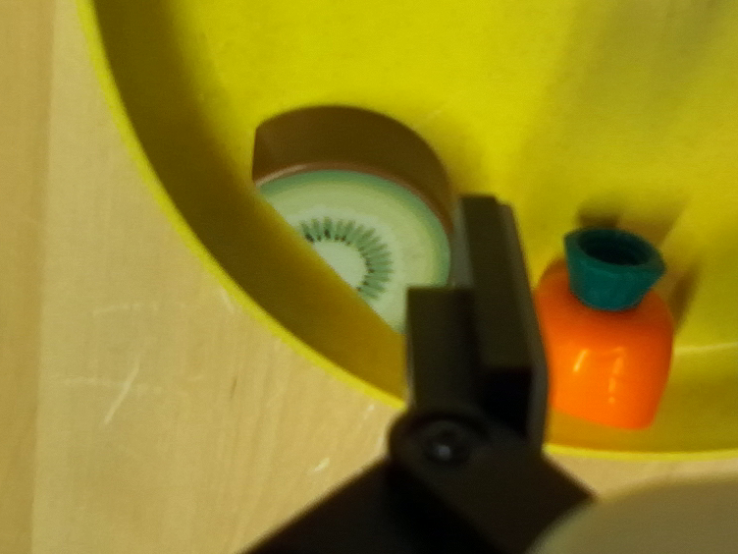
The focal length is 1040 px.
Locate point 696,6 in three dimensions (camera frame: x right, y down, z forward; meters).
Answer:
(0.063, -0.052, 0.200)

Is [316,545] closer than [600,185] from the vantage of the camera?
Yes

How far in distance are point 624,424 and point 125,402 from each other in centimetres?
12.6

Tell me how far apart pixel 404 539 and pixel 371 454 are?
190mm

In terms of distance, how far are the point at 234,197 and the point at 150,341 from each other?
62mm

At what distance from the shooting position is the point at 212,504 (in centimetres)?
29.9

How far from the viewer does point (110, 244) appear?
0.772 feet

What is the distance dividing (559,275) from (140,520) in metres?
0.149

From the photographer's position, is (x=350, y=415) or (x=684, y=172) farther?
(x=350, y=415)

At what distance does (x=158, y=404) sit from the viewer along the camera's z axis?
0.271m

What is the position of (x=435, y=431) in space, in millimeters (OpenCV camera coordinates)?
(7, 15, 104)

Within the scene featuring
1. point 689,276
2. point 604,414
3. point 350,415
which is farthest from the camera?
point 350,415

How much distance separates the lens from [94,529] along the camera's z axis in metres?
0.305

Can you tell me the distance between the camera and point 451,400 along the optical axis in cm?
10.9

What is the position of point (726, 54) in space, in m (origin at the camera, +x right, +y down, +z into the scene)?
(0.072, -0.045, 0.207)

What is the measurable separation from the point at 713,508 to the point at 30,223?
0.187m

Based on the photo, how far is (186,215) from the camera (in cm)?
20.0

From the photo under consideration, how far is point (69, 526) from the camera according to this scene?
303 mm

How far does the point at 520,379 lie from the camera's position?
10.7 centimetres

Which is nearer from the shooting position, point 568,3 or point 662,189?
point 568,3

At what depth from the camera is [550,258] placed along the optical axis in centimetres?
23.9

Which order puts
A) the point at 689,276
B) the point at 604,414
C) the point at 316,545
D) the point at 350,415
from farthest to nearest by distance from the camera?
the point at 350,415 > the point at 689,276 > the point at 604,414 > the point at 316,545

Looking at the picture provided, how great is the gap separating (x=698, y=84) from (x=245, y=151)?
0.093m
